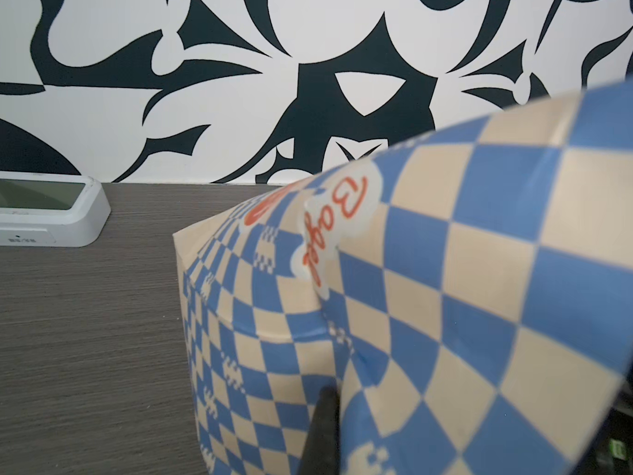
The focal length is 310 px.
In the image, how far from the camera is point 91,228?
1.299 ft

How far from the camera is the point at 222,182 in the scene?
0.552 meters

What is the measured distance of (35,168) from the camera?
48.9cm

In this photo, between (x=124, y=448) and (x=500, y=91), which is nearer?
(x=124, y=448)

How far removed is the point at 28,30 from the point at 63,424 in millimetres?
411

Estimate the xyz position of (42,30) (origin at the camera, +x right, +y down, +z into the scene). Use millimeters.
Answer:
(-326, -231, 386)

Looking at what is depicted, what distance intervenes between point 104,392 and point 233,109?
37.0cm

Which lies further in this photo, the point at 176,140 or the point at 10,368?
the point at 176,140

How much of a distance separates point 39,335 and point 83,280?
6.4 cm

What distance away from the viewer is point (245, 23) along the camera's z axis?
410 millimetres

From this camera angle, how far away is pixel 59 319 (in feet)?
1.099

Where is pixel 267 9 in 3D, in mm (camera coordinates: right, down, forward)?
(-63, -280, 405)

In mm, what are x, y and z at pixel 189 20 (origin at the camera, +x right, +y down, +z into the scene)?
(-161, -260, 400)

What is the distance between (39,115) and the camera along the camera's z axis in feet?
1.460

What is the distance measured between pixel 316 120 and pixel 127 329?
1.232ft

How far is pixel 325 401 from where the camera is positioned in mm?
89

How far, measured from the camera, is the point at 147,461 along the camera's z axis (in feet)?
0.862

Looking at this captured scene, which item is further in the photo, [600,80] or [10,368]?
[600,80]

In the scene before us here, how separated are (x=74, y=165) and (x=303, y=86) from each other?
369 millimetres

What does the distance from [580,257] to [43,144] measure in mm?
620

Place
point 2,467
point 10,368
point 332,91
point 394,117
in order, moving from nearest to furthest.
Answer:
1. point 2,467
2. point 10,368
3. point 332,91
4. point 394,117

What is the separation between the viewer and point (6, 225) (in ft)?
1.198

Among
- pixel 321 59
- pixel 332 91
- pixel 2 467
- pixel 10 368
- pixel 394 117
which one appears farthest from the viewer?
pixel 394 117
